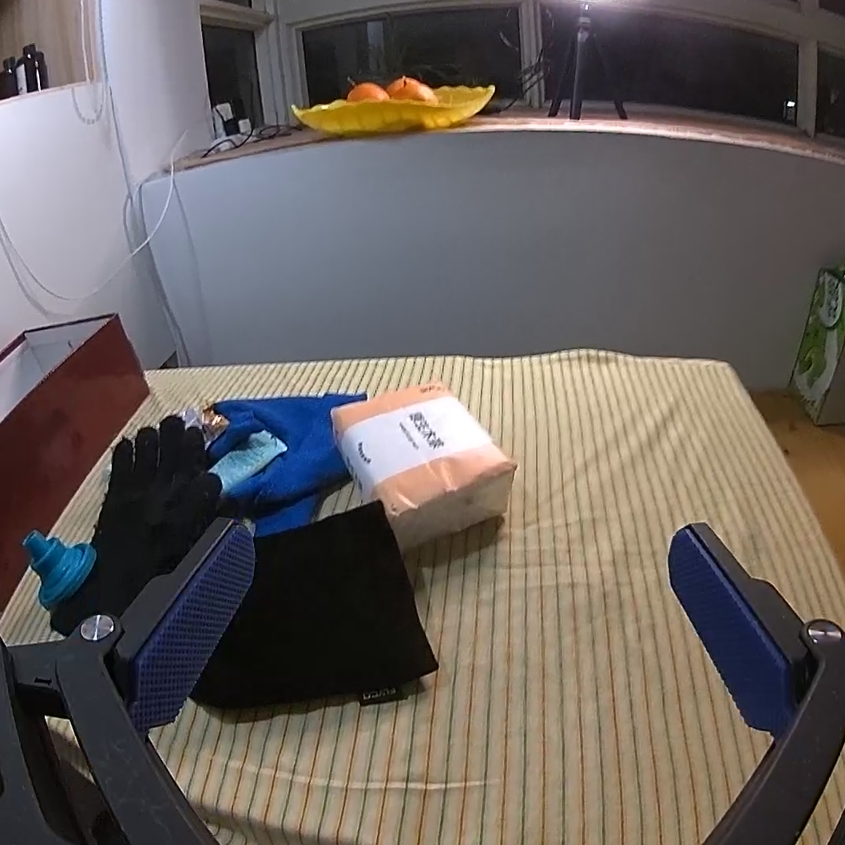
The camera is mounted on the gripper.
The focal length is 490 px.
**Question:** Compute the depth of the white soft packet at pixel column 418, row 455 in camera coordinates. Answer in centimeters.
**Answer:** 29.8 centimeters

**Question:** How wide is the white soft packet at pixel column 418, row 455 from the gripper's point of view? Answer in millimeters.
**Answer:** 88 millimeters

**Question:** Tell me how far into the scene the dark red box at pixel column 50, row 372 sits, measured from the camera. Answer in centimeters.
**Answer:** 32.5 centimeters

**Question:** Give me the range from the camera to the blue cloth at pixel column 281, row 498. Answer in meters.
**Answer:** 0.315 meters

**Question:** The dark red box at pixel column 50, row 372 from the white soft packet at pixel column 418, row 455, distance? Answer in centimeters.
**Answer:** 34.2 centimeters

